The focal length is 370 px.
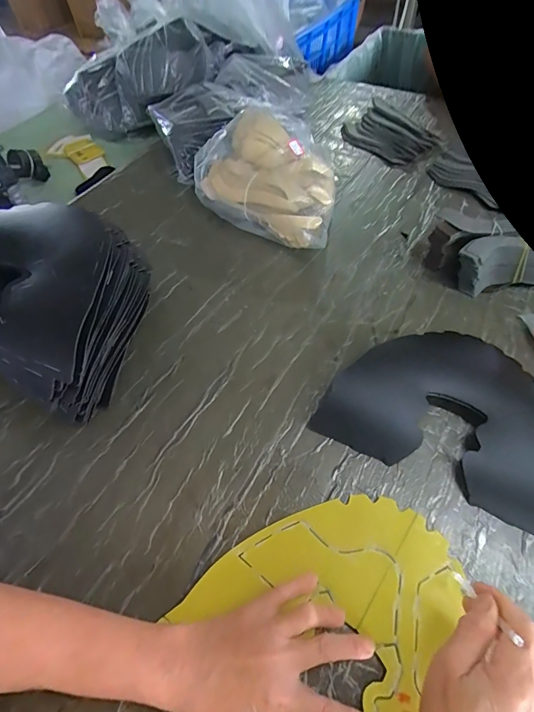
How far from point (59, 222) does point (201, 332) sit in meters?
0.212

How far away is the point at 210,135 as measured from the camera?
2.080 ft

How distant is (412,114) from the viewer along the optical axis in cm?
78.9

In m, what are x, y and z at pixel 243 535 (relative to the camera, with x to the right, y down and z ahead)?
(-0.023, 0.179, 0.369)

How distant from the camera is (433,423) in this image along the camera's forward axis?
0.429 metres

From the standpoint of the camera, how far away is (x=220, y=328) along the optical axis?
1.691ft

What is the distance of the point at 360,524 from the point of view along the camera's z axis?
36.7cm

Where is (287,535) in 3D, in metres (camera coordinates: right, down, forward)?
(0.020, 0.177, 0.365)

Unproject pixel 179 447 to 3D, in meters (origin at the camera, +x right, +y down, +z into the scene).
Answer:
(-0.100, 0.104, 0.422)

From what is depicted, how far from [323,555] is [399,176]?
0.654m

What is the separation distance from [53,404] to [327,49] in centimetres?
133.0

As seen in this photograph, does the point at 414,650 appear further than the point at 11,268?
No

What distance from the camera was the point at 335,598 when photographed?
0.334m

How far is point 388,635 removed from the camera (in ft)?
1.039

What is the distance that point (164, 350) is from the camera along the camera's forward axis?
0.498 meters

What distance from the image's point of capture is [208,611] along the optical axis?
330 millimetres

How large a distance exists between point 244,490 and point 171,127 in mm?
640

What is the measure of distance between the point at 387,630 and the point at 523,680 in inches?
4.63

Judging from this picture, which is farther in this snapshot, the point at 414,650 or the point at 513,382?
the point at 513,382

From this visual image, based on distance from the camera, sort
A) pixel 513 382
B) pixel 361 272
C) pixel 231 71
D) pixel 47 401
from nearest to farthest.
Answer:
pixel 47 401 < pixel 513 382 < pixel 361 272 < pixel 231 71

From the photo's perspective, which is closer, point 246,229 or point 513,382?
point 513,382

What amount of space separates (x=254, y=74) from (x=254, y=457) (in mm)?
770

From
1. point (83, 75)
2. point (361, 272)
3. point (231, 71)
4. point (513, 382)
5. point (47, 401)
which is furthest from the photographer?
point (83, 75)
